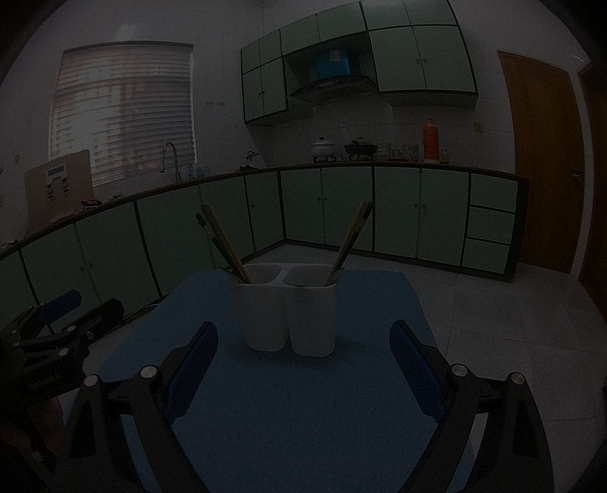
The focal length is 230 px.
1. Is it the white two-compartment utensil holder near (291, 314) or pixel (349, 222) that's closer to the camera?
white two-compartment utensil holder near (291, 314)
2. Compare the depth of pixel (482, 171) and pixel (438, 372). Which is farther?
pixel (482, 171)
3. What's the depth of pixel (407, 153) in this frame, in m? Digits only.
1.48
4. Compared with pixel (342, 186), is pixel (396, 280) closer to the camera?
yes
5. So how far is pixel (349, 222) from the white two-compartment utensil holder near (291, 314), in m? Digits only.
1.69
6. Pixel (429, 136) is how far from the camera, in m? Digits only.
1.31
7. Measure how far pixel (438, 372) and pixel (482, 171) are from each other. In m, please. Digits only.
1.66
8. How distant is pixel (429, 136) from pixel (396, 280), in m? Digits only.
1.38
